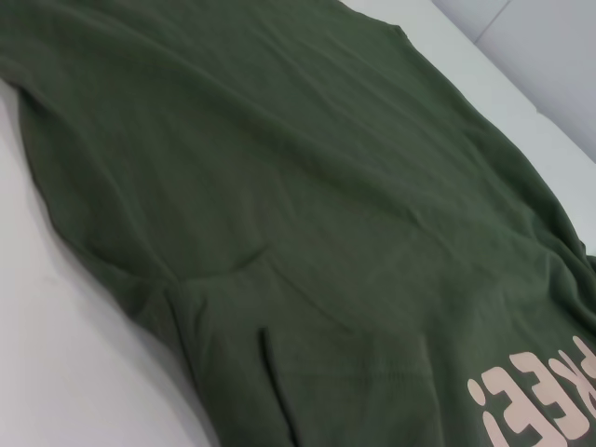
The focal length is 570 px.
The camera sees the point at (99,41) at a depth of 32.0 centimeters.
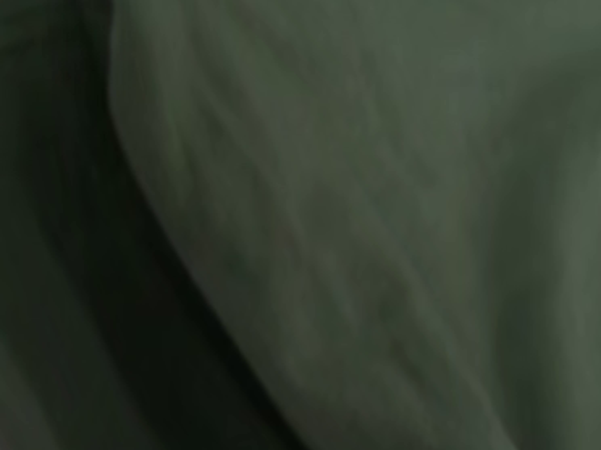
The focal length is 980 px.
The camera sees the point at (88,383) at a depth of 20.5 centimeters.
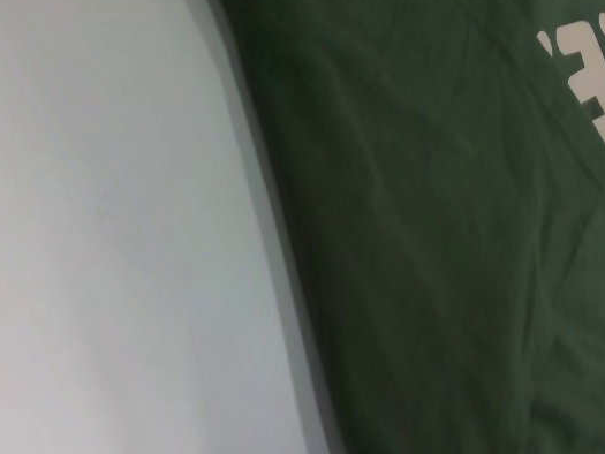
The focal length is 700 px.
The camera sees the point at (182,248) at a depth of 17.7 centimeters.
